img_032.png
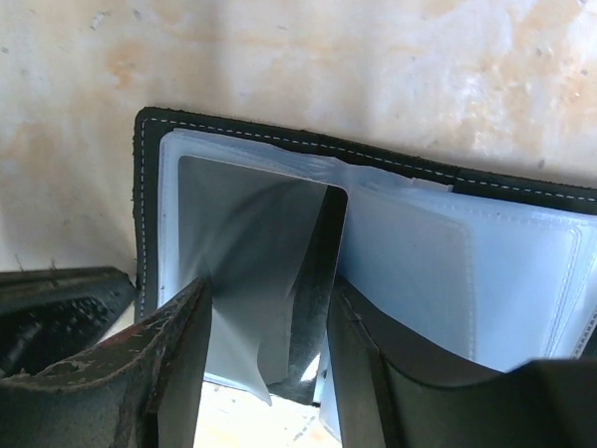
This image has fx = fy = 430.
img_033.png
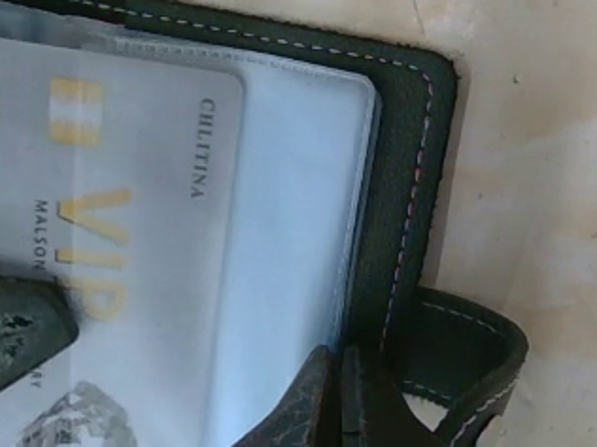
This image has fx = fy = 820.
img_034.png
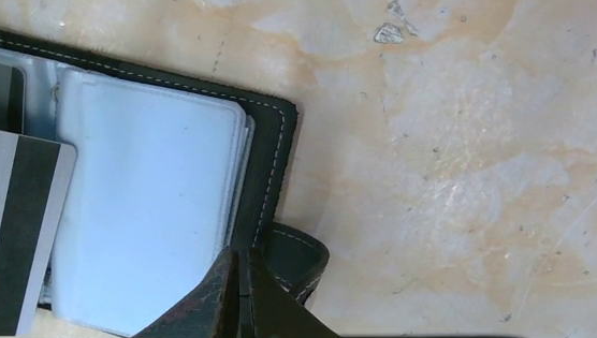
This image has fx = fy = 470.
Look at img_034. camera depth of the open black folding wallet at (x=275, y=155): 0.147 meters
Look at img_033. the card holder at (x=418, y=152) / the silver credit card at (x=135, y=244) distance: 0.055 meters
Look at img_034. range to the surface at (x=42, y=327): 0.181 meters
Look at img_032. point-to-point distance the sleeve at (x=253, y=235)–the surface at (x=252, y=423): 0.091 meters
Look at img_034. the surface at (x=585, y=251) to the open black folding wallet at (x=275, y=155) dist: 0.101 meters
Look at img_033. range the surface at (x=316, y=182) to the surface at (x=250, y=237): 0.017 meters
